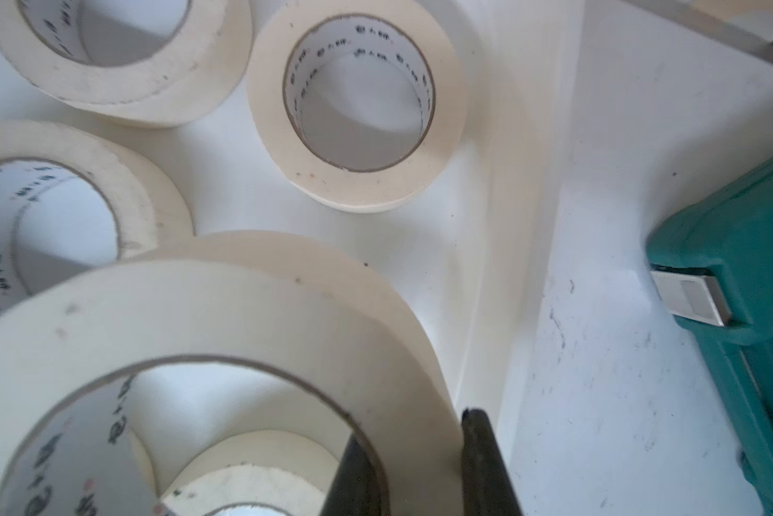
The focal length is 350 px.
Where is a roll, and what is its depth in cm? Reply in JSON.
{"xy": [349, 17], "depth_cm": 19.7}
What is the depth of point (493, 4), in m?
0.222
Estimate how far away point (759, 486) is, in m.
0.249
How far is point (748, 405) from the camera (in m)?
0.227
